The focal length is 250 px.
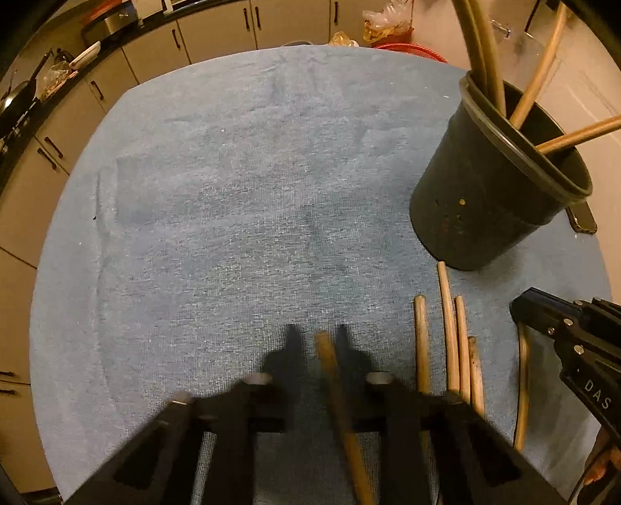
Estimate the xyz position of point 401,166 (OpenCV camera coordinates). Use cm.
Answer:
(6.6, -6.4, 16.2)

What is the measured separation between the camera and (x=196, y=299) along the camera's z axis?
12.5 cm

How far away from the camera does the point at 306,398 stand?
4.13 inches

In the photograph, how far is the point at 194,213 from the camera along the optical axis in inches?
5.82

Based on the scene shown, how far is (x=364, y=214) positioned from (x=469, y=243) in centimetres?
6.5

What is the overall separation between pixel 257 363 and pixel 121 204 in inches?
6.58

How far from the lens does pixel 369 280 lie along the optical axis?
12.9cm

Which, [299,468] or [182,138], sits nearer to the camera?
[299,468]

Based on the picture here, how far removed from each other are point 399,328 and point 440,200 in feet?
0.23

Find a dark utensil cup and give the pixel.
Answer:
[473,203]

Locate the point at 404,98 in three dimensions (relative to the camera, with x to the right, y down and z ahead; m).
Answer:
(0.095, -0.162, 0.205)

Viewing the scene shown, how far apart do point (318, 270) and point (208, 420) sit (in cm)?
9.2

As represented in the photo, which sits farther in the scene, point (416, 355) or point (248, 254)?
point (248, 254)

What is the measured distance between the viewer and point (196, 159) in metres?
0.17

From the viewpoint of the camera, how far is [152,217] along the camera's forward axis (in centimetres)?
14.8

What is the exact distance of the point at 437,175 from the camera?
10.3 cm

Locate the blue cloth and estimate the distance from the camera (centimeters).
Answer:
(233, 194), 15.3 centimeters

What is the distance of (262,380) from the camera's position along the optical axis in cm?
7.6

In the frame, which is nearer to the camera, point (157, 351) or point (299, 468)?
point (299, 468)
